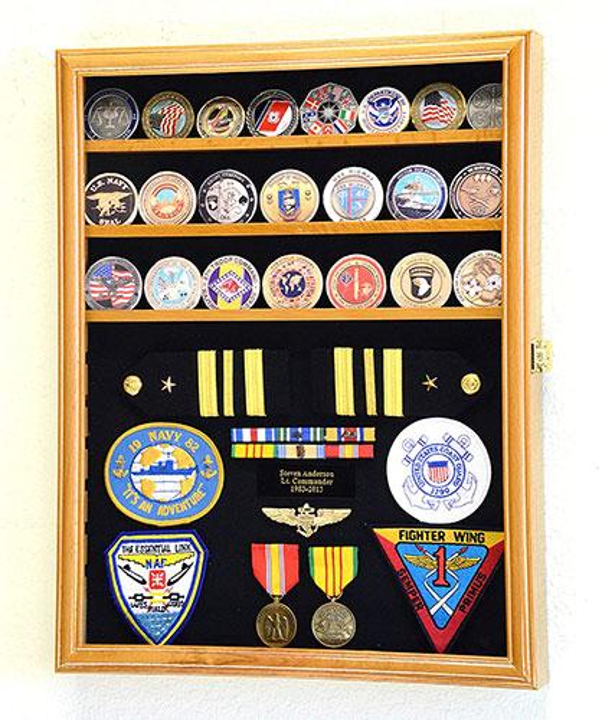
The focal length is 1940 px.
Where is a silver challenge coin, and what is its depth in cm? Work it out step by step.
Location: (228, 198)
Edges: (199, 200), (257, 195)
Size in pixels = √((257 − 199)² + (200 − 195)²) = 58 px
Real size ≈ 4.2 cm
Distance from the camera = focal length × real size ÷ size in pixels = 1940 × 4.2 ÷ 58 = 140.5 cm
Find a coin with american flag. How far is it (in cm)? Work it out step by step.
Location: (113, 284)
Edges: (85, 287), (141, 282)
Size in pixels = √((141 − 85)² + (287 − 282)²) = 56 px
Real size ≈ 4.1 cm
Distance from the camera = focal length × real size ÷ size in pixels = 1940 × 4.1 ÷ 56 = 142.0 cm
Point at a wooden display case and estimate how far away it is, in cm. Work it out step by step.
Location: (321, 239)
Edges: (298, 671), (310, 43)
Size in pixels = √((310 − 298)² + (671 − 43)²) = 628 px
Real size ≈ 45.3 cm
Distance from the camera = focal length × real size ÷ size in pixels = 1940 × 45.3 ÷ 628 = 139.9 cm
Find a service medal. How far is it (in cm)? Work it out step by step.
Location: (277, 588)
Edges: (274, 543), (277, 647)
Size in pixels = √((277 − 274)² + (647 − 543)²) = 104 px
Real size ≈ 7.5 cm
Distance from the camera = focal length × real size ÷ size in pixels = 1940 × 7.5 ÷ 104 = 139.9 cm
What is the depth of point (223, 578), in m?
1.422
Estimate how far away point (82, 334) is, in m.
1.423
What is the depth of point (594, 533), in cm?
141.1
